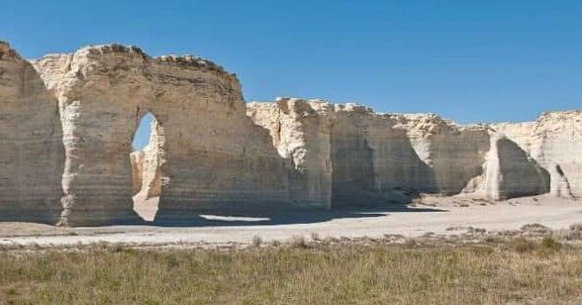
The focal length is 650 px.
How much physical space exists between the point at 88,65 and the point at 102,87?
1.13 meters

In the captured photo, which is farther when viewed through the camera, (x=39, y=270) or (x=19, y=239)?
(x=19, y=239)

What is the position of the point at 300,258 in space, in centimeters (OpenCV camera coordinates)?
(21, 255, 1572)

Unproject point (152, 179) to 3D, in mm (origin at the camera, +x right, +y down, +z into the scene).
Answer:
(-8369, 1648, 38918)

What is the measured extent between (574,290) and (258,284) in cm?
551

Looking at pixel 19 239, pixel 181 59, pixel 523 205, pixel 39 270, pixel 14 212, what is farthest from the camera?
pixel 523 205

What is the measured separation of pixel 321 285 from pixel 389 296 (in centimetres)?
147

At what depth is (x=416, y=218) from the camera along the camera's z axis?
120ft

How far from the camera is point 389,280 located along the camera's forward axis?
12404 mm

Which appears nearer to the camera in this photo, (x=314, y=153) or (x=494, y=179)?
(x=314, y=153)

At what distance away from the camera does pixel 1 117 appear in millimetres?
27477

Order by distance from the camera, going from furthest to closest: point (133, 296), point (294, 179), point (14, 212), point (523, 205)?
1. point (523, 205)
2. point (294, 179)
3. point (14, 212)
4. point (133, 296)

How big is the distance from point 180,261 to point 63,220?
1333 centimetres

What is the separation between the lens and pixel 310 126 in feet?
150

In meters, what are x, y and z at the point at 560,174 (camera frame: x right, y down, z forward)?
(24.43, 1.99, 60.69)

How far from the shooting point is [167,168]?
109 ft

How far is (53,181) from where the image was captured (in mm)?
27451

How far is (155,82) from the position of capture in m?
32.3

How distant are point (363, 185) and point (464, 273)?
42592mm

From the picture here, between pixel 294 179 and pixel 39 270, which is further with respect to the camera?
pixel 294 179

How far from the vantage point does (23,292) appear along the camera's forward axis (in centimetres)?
1147

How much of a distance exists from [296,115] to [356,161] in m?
12.1

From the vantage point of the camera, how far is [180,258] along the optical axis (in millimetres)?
15882
